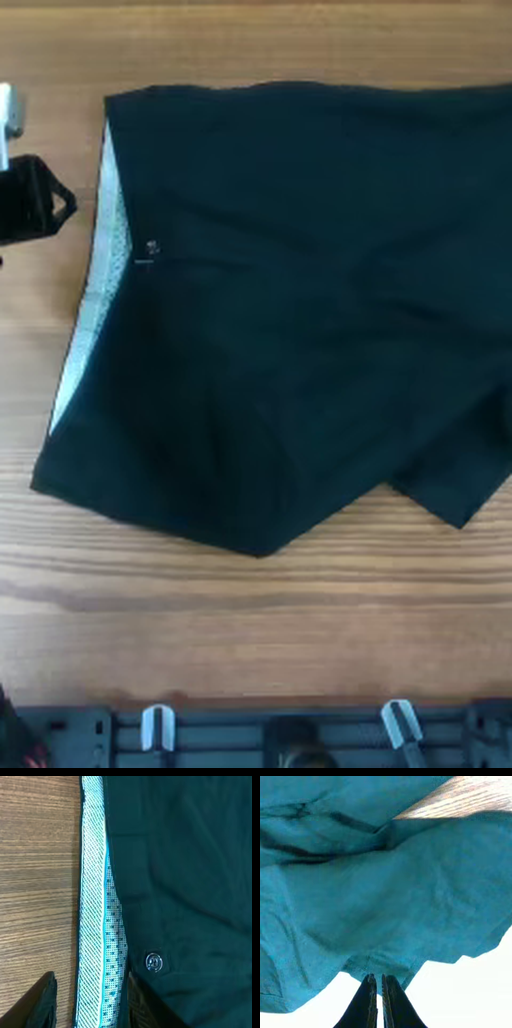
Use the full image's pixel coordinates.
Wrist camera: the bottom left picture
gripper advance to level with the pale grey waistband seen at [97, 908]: 79 mm
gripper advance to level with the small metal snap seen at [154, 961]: 74 mm
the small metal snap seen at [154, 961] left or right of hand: Right
